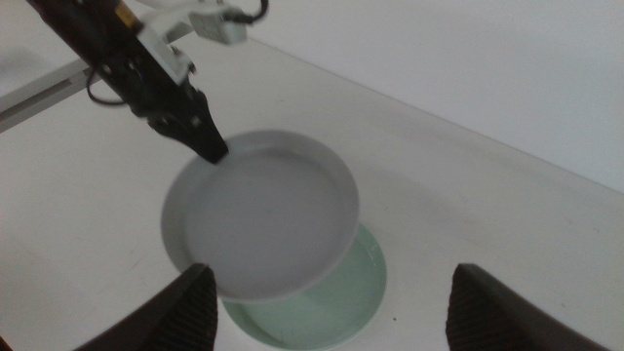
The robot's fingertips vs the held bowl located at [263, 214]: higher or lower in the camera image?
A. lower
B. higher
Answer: A
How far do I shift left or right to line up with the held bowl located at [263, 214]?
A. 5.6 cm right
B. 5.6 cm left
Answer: B
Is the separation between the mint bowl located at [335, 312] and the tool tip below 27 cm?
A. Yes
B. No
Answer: B
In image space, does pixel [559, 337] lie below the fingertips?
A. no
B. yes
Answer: B
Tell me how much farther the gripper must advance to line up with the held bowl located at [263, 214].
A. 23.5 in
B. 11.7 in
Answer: B
